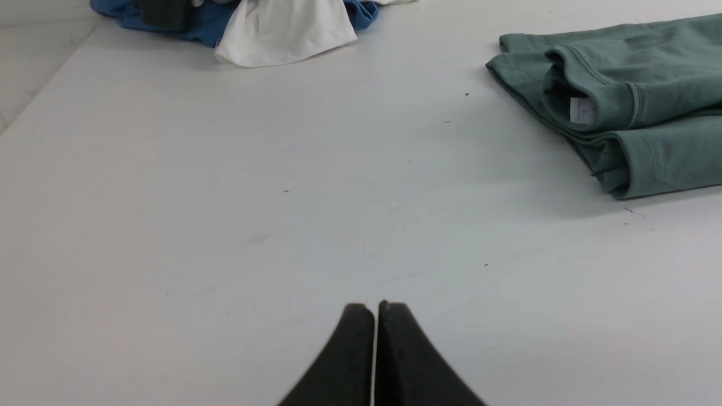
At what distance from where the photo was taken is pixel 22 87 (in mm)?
598

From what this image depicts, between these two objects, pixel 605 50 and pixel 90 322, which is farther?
pixel 605 50

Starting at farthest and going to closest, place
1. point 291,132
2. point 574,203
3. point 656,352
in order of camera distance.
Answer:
point 291,132
point 574,203
point 656,352

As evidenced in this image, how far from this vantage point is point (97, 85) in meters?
0.553

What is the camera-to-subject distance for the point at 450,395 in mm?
78

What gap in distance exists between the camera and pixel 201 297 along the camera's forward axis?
309 millimetres

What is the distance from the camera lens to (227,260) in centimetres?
33.1

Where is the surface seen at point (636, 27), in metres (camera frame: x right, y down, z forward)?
(0.269, -0.171, 0.517)

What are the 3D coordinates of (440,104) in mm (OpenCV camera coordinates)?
(68, -85, 456)

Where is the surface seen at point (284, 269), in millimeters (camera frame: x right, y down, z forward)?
(-46, 40, 320)

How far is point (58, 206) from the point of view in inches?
15.41

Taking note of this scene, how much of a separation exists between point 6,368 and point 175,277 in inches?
3.81

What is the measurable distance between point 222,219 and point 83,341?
0.370 ft

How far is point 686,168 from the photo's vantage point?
12.78 inches

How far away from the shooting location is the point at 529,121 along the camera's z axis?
42.1 cm

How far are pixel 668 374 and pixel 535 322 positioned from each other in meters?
0.063

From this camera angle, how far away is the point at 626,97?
1.124 feet

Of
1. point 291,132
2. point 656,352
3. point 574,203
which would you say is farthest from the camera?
point 291,132

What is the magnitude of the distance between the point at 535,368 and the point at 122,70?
52.1cm

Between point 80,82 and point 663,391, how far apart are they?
0.579 m

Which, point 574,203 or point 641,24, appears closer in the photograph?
point 574,203

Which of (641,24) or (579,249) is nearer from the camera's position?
(579,249)

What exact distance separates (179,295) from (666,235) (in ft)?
0.952
